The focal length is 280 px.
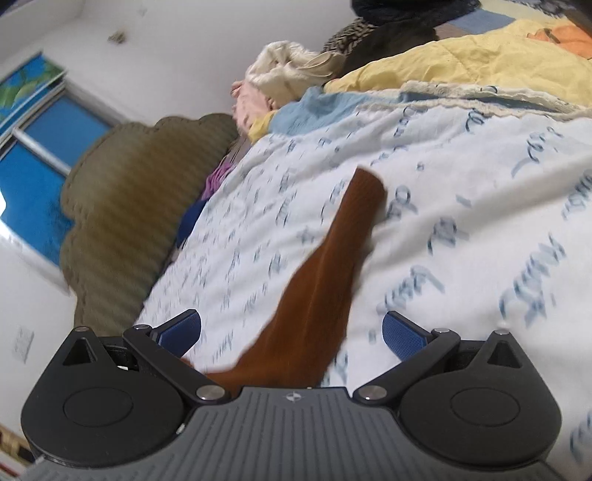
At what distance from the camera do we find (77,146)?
124.3cm

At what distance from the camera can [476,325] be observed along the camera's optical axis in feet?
0.311

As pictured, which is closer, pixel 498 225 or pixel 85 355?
pixel 85 355

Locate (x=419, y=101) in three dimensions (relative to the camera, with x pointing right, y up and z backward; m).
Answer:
(0.111, 0.129, -0.198)

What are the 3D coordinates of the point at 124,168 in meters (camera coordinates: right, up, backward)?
(-0.977, 0.456, -1.336)

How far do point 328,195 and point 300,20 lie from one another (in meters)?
1.840

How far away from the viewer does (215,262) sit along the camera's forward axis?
0.439m

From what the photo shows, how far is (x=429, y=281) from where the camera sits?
12.7 cm

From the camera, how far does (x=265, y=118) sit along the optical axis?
0.649 meters

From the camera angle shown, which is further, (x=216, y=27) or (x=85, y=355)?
(x=216, y=27)

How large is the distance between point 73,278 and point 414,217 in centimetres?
143.5

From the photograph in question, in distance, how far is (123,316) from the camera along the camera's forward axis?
112.4 centimetres

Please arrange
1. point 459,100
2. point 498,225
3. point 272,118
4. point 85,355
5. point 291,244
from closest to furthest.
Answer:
point 85,355, point 498,225, point 459,100, point 291,244, point 272,118

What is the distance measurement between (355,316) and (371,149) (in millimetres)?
146

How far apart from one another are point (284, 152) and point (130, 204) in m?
1.286

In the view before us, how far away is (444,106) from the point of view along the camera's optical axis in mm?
169

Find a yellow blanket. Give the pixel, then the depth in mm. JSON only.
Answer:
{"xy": [481, 63], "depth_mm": 158}

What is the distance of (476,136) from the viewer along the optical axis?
0.444ft
